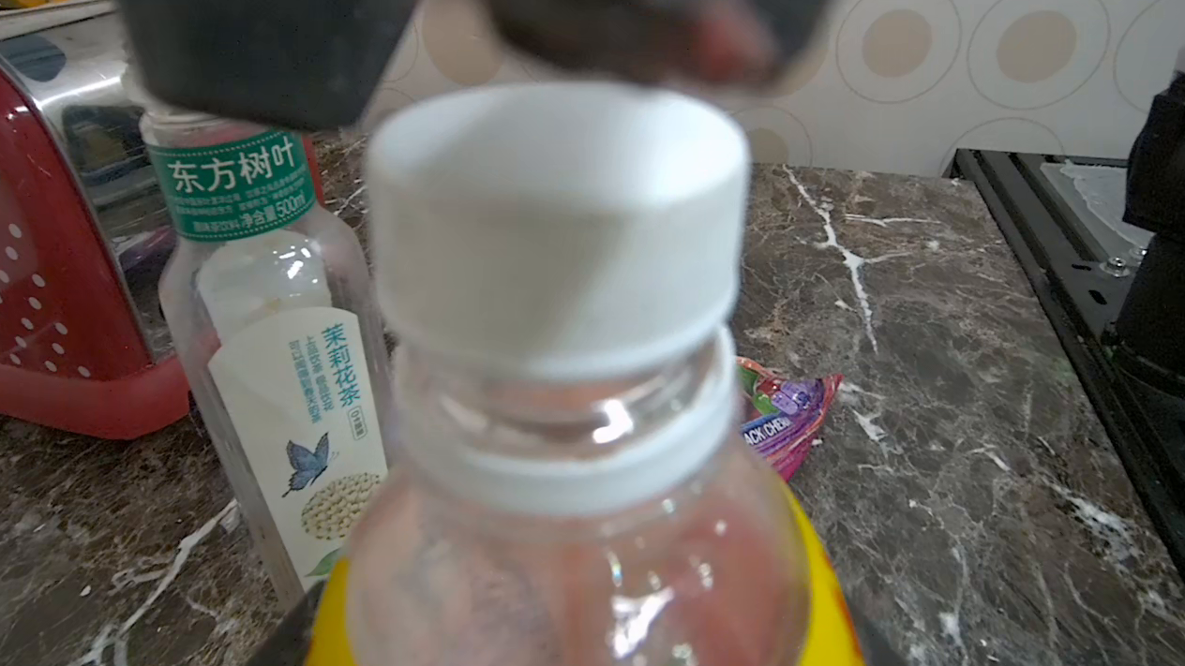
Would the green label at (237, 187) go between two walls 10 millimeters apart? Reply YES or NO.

NO

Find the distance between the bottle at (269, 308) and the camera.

0.188 meters

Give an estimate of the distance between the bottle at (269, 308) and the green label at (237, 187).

0.035 meters

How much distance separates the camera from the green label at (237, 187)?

0.179 meters

